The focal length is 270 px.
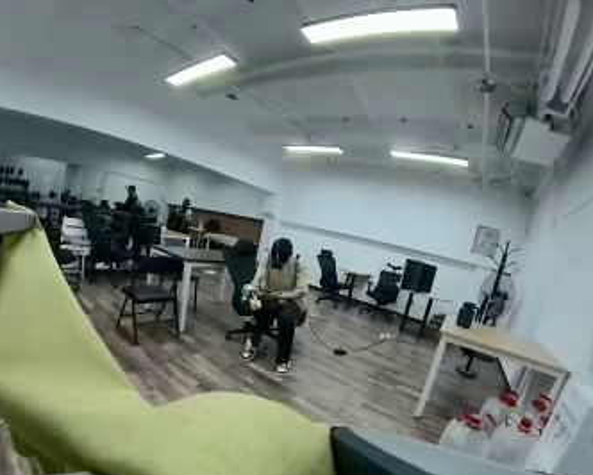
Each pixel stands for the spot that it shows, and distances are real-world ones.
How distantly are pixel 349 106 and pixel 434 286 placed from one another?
364.8 centimetres

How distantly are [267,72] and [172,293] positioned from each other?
11.032 feet

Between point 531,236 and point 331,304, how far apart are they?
3.86 m

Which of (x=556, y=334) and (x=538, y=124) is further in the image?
(x=538, y=124)

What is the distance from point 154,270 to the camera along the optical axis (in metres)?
2.26

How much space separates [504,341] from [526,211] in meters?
3.67

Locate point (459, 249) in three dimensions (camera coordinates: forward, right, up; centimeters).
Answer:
(455.7, 307.3, -12.2)

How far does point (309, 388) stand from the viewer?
1944 millimetres

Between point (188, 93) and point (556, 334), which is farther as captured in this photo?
point (188, 93)

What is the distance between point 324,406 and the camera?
67.30 inches

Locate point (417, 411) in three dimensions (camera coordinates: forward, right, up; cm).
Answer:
(165.2, 91.4, -132.5)

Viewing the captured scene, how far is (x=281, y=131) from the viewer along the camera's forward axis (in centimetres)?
565.1

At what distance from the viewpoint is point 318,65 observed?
341.3 cm

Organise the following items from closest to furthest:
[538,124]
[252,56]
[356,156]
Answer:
[538,124], [252,56], [356,156]

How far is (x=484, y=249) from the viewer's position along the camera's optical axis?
430.7 cm

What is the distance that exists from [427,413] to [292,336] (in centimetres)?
133.8

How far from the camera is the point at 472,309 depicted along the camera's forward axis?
1914 millimetres

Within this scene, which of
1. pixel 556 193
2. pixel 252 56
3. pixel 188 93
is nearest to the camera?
pixel 556 193

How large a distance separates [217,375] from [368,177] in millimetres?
4967

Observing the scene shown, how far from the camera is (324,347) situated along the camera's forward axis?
289.3 centimetres

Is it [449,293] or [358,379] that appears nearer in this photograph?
[358,379]

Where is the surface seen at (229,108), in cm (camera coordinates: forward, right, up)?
(528.2, -134.1, 256.8)

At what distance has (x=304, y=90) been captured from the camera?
4.19m
